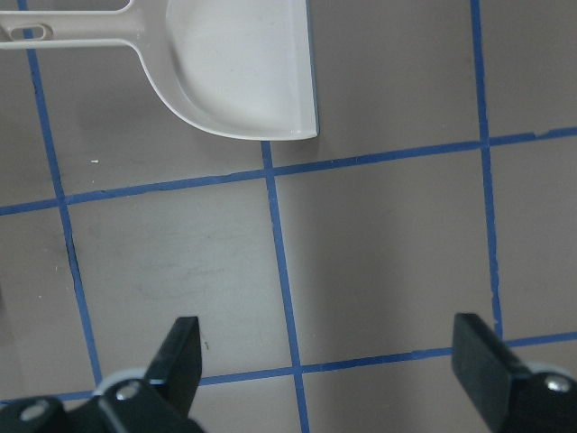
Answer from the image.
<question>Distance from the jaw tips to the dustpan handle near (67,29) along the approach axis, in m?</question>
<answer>About 0.260 m.</answer>
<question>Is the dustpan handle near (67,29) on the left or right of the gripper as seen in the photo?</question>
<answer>Left.</answer>
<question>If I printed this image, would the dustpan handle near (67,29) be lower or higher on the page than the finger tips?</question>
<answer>Higher.</answer>
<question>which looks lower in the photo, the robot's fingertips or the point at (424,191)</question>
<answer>The robot's fingertips.</answer>
